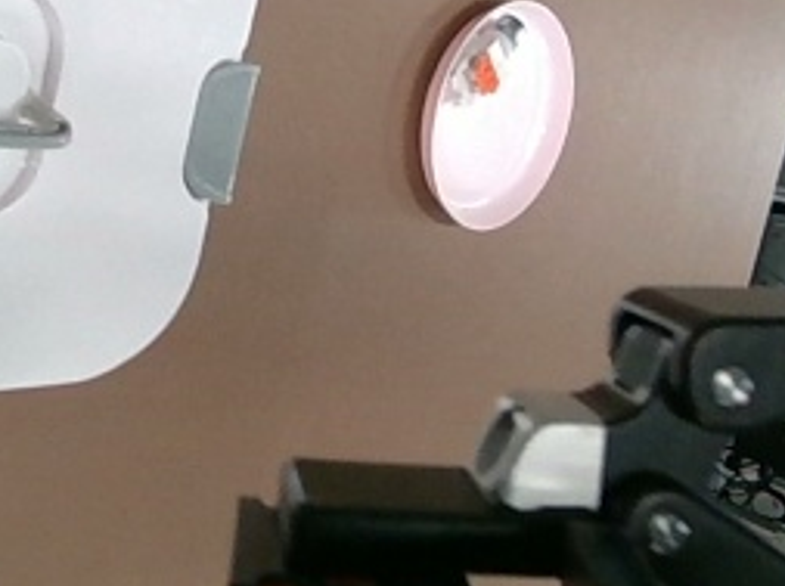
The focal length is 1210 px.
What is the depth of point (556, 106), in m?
0.992
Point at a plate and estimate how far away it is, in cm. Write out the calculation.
Location: (501, 91)
Edges: (468, 227), (525, 2)
Span in the image = sqrt((525 - 468)**2 + (227 - 2)**2) = 232 px
Physical span ~ 18.2 cm
Distance = focal length * physical span / span in the image = 1210 * 18.2 / 232 = 94.9 cm
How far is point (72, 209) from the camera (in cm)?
49.3
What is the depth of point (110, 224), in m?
0.508
